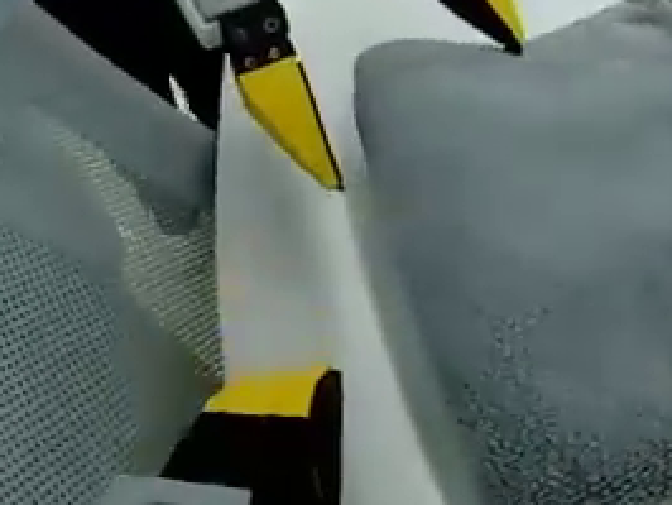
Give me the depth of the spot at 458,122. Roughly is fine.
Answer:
Its depth is about 171 mm.
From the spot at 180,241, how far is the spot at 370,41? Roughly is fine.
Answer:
Around 159 mm, point to point.
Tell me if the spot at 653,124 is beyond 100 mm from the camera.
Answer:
Yes.
